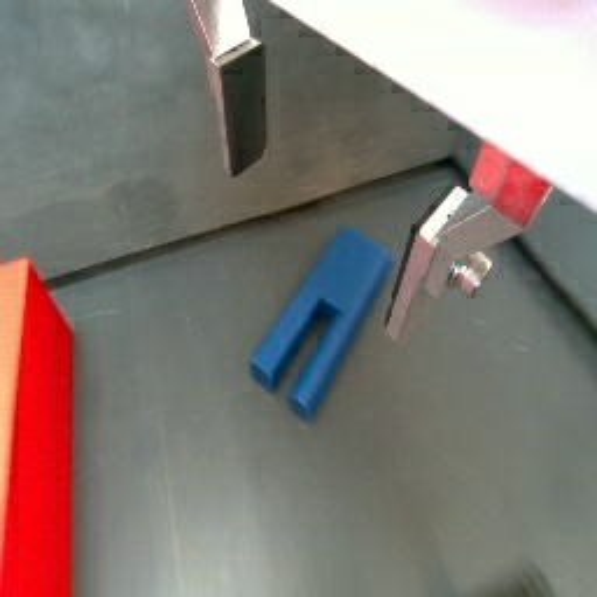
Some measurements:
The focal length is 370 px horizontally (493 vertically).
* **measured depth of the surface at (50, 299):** 8.0in
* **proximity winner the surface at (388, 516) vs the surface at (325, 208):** the surface at (388, 516)
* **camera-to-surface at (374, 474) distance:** 7.2in
